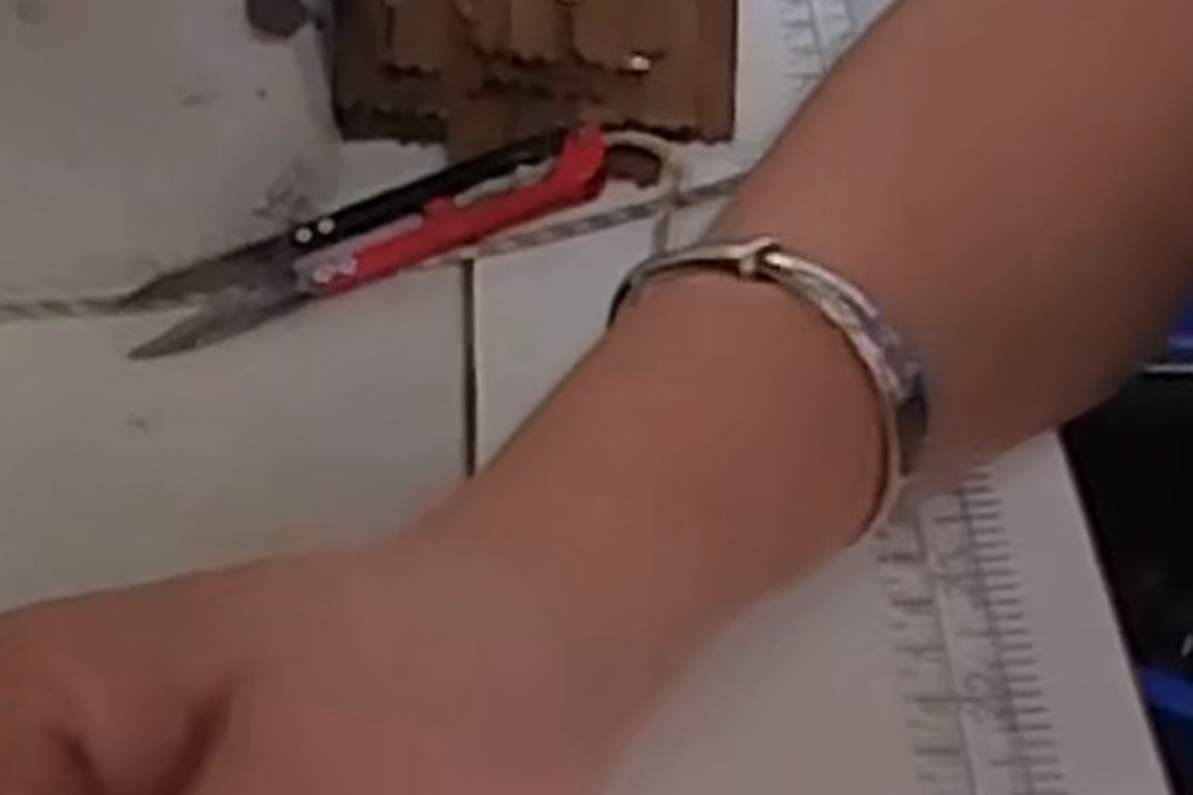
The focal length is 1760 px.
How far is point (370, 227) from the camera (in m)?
0.37
